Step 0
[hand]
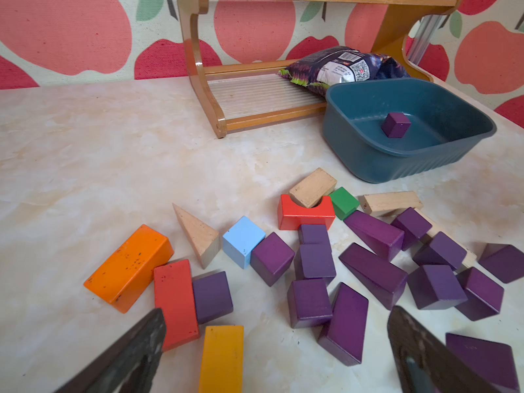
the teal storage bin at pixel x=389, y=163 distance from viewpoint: 272 millimeters
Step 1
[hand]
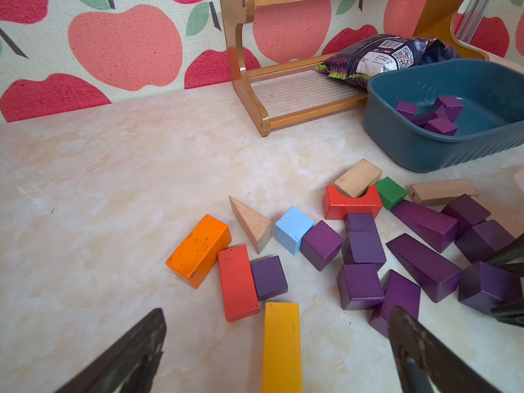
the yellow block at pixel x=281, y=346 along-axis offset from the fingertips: 39 millimeters
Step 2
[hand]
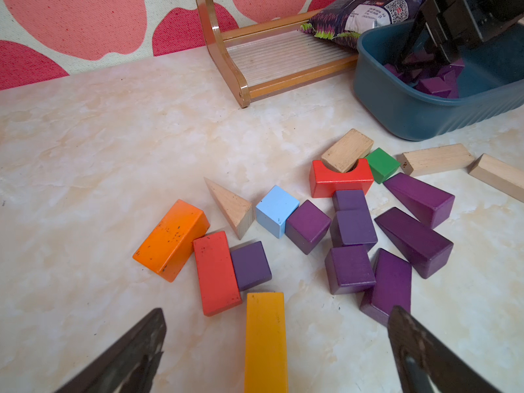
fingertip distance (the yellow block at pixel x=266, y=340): 80 millimeters
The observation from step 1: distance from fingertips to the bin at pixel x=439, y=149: 274 millimeters
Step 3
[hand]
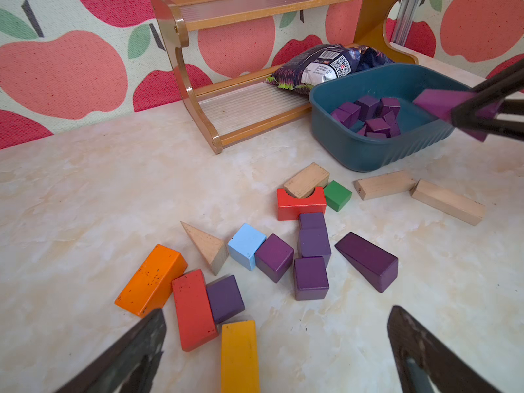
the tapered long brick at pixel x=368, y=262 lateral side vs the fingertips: right
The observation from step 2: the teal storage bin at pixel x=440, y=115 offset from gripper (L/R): right by 182 millimeters
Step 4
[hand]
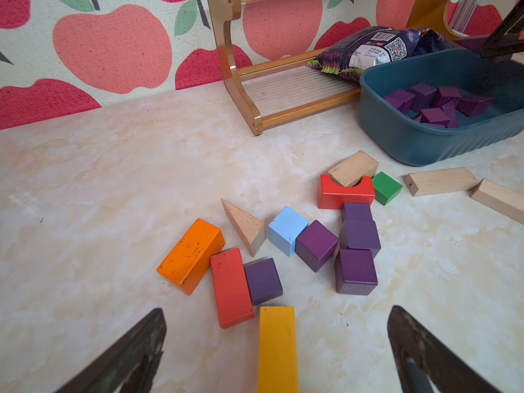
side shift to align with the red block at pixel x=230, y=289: left by 39 millimeters
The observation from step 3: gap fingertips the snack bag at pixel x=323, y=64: 409 millimeters
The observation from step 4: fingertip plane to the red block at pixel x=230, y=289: 77 millimeters
